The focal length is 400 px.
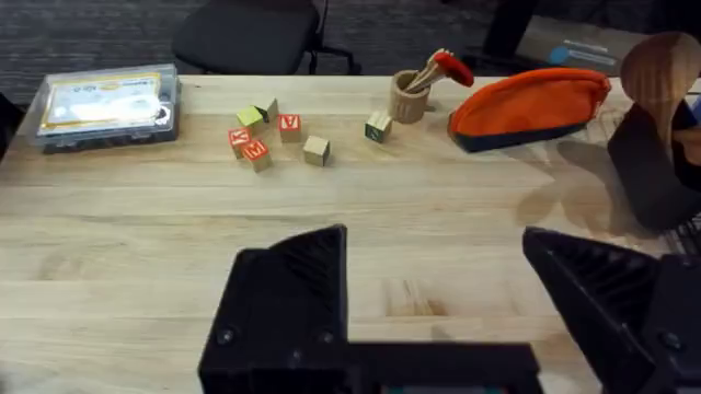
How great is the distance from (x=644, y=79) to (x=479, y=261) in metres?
0.27

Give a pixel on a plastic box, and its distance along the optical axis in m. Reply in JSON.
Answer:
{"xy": [110, 104], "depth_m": 0.601}

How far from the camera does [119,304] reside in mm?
484

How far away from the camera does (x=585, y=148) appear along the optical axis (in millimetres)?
608

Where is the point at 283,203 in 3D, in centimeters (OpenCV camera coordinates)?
(-9.0, 0.3, 55.8)

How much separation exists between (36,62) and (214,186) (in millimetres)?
2112

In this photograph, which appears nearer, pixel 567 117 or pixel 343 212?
pixel 343 212

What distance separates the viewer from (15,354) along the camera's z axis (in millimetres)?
454

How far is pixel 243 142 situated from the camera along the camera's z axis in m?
0.57

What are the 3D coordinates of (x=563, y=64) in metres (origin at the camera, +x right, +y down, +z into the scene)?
(0.981, -0.622, 1.809)

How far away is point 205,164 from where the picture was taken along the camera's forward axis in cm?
59.0

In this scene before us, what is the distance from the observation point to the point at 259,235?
53.2 centimetres

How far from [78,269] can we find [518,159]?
0.62 m

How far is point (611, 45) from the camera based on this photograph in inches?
67.98

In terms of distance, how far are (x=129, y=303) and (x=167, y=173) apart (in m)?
0.19

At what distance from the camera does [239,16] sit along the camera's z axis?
4.745 ft

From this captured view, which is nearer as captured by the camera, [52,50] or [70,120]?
[70,120]
